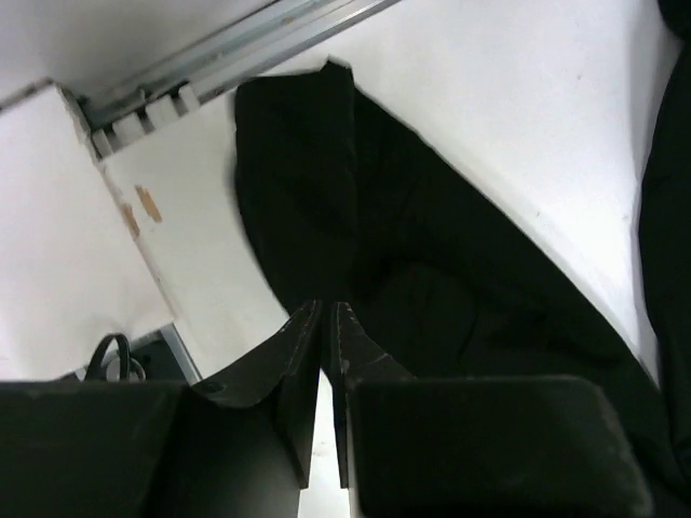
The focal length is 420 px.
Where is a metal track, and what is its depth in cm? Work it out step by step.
Pixel: (286, 27)
Edges: (226, 28), (250, 75)
Apparent size = sqrt((250 - 226)**2 + (75 - 28)**2) = 53 px
Actual size ~ 4.1 cm
Depth = focal length * actual size / apparent size = 420 * 4.1 / 53 = 32.5 cm
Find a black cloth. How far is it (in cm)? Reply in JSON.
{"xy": [356, 213], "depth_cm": 30.2}
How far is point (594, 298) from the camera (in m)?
0.309
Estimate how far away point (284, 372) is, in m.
0.084
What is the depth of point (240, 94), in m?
0.302
